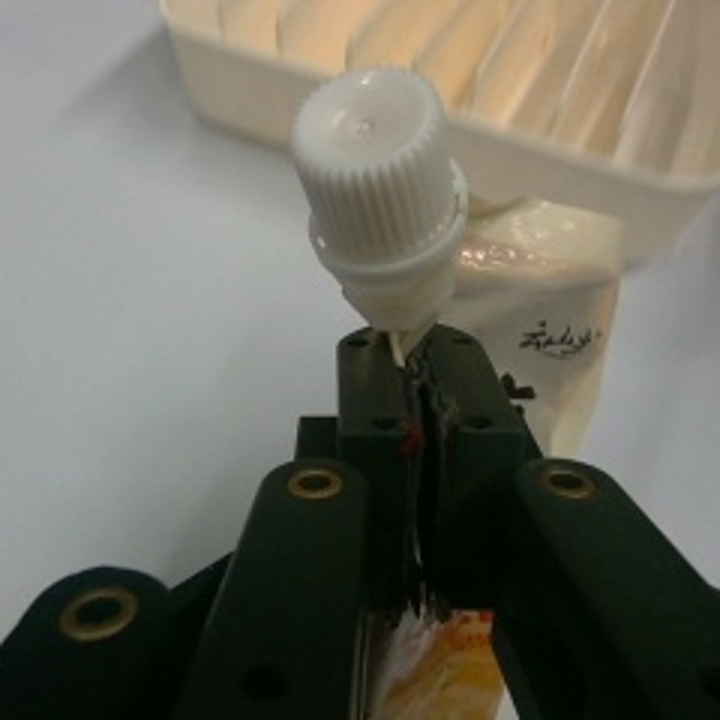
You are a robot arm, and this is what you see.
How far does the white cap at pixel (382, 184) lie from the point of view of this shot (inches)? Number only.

3

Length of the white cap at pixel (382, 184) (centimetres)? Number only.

4

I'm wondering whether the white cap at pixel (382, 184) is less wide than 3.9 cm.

yes

